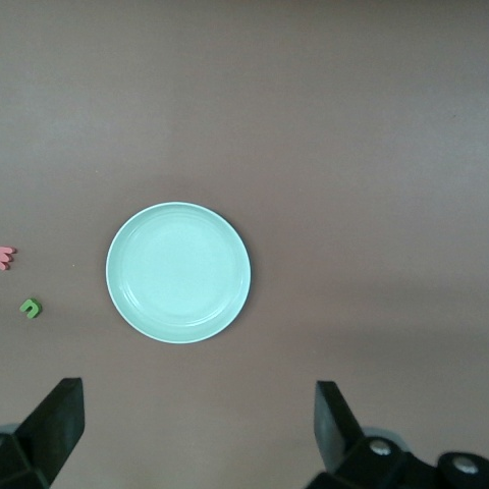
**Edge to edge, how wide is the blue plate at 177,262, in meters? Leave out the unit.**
0.198

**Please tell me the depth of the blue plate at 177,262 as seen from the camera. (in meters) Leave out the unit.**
0.555

